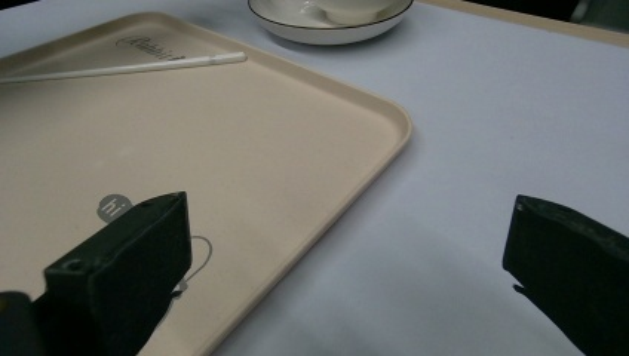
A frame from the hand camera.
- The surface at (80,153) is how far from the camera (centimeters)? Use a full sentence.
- From the viewpoint of this photo, the surface at (80,153) is 23.8 centimeters away.
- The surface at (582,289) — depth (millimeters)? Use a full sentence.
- From where the picture was taken, the surface at (582,289) is about 70 millimeters away.
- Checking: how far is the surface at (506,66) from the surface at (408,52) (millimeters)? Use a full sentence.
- The segment joining the surface at (506,66) and the surface at (408,52) has a length of 87 millimeters.
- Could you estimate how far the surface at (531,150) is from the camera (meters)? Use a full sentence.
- The camera sees the surface at (531,150) at a depth of 0.218 meters.
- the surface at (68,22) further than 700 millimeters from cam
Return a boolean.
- False
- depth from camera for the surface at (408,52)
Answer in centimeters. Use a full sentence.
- Along the camera's viewing axis, the surface at (408,52) is 31.3 centimeters out.
